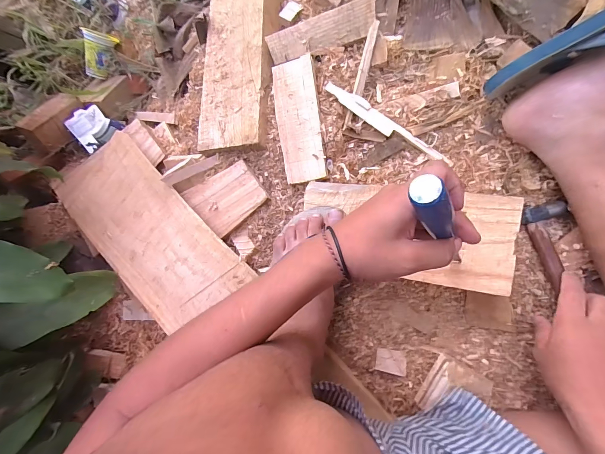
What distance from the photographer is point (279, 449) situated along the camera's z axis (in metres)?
0.116

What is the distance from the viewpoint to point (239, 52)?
55.1 centimetres

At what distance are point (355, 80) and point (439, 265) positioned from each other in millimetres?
353

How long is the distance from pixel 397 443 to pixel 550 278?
0.897ft

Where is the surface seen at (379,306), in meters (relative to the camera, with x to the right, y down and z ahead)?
(0.110, 0.113, 0.454)

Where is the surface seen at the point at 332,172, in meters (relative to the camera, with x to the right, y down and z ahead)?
(0.048, -0.085, 0.502)

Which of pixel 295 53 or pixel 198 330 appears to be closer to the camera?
pixel 198 330

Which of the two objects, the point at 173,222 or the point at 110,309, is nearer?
the point at 173,222

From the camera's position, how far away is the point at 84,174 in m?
0.617

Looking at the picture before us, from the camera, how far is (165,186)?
0.533m

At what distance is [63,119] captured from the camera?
2.299 ft

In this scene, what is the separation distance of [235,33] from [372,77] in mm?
262

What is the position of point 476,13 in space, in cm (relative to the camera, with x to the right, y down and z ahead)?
(25.1, -30.9, 46.2)

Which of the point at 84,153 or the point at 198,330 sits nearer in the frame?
the point at 198,330

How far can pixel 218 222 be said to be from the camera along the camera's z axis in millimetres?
541

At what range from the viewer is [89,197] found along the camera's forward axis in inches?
23.73

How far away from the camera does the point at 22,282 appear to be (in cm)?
39.6

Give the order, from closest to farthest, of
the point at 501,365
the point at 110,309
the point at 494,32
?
the point at 501,365, the point at 494,32, the point at 110,309

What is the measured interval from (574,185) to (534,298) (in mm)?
146

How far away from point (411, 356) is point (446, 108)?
1.149ft

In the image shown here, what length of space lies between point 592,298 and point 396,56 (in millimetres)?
408

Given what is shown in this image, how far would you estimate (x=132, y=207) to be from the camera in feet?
1.831

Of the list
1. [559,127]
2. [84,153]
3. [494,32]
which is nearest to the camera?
[559,127]
